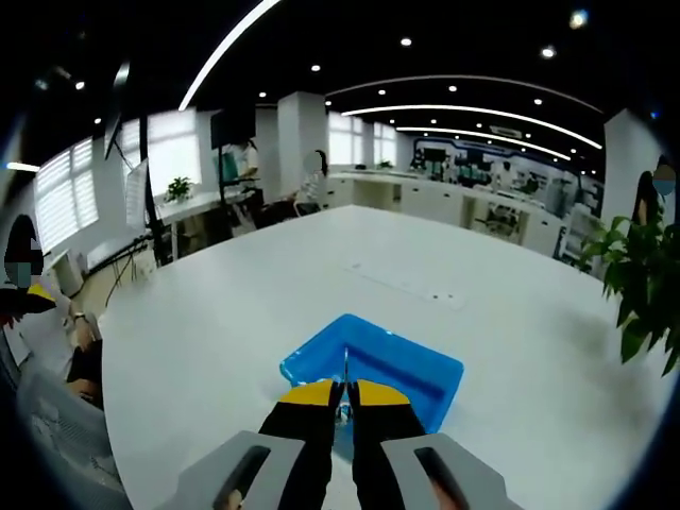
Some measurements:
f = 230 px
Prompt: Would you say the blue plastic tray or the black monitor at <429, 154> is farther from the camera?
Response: black monitor

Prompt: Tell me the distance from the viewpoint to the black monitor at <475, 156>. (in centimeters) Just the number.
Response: 405.8

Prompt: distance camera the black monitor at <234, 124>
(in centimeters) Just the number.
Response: 132.0

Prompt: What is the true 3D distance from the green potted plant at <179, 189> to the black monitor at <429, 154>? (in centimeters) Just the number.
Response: 515.9

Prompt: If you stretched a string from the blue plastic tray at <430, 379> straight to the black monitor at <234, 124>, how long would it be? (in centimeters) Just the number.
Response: 193.2

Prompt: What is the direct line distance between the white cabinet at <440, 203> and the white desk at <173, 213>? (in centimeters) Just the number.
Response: 274.4

